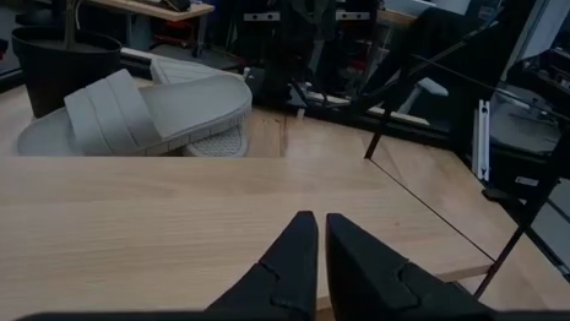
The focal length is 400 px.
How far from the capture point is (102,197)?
308 mm

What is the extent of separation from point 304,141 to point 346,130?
5.36 inches

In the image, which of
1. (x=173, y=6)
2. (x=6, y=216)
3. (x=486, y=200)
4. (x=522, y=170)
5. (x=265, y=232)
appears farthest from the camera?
(x=173, y=6)

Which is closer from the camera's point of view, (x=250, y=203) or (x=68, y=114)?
(x=250, y=203)

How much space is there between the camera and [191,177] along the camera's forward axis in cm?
36.6

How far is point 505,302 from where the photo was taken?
1.269ft

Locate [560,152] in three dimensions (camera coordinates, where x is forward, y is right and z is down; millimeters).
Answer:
(794, 557, -16)

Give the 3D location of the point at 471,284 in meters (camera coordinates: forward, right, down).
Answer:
(0.394, 0.187, 0.125)

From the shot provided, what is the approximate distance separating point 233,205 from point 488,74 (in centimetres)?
58.1

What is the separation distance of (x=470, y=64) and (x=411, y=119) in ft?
0.538

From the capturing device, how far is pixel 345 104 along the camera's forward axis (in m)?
0.771

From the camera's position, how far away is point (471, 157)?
2.450ft

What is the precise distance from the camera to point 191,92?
490 mm

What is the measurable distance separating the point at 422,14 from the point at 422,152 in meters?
1.966

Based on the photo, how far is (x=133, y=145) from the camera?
15.75 inches

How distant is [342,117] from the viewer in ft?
2.495

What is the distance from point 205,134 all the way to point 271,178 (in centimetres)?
11.1

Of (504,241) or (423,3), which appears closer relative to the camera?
(504,241)

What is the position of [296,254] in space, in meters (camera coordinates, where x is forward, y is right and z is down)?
(0.078, 0.002, 0.019)

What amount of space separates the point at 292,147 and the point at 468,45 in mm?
376

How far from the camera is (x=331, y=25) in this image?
52.9cm

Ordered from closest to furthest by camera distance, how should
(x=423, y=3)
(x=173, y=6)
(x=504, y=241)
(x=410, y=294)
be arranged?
(x=410, y=294) < (x=504, y=241) < (x=173, y=6) < (x=423, y=3)

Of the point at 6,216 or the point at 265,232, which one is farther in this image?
the point at 265,232
